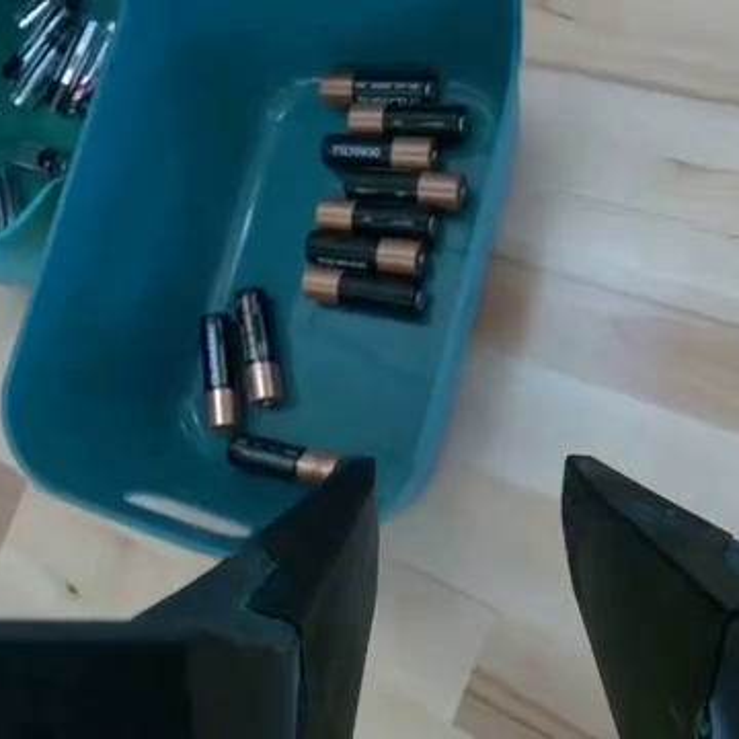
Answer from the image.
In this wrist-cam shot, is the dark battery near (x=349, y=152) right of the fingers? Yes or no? No.
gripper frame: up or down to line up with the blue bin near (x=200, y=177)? up
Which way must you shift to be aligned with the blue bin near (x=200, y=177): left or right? left
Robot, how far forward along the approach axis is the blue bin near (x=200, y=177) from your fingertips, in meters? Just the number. 0.19
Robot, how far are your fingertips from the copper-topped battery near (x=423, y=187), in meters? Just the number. 0.17
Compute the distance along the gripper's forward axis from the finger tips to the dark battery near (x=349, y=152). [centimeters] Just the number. 19
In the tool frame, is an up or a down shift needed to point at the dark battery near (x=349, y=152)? up
